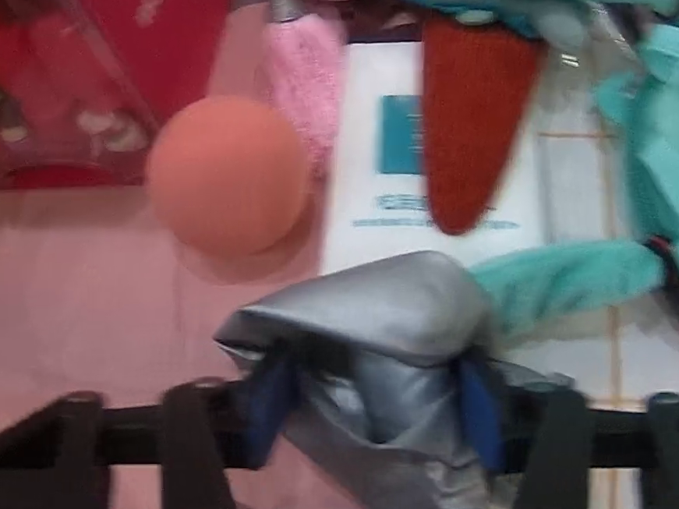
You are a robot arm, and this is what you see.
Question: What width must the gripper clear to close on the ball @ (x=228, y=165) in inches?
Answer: 1.9

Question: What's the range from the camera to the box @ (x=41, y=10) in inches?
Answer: 5.6

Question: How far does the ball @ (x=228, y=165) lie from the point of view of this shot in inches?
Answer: 6.5

